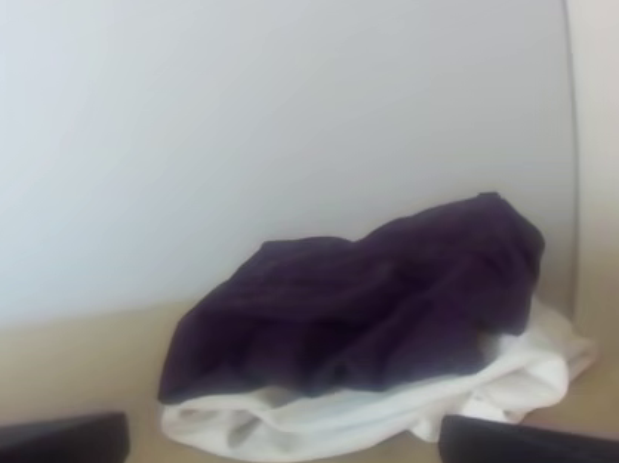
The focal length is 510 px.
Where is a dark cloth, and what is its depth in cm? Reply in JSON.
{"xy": [339, 314], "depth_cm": 30.3}
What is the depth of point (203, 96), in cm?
65.7
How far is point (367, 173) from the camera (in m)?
0.72
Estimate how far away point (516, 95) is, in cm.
68.3
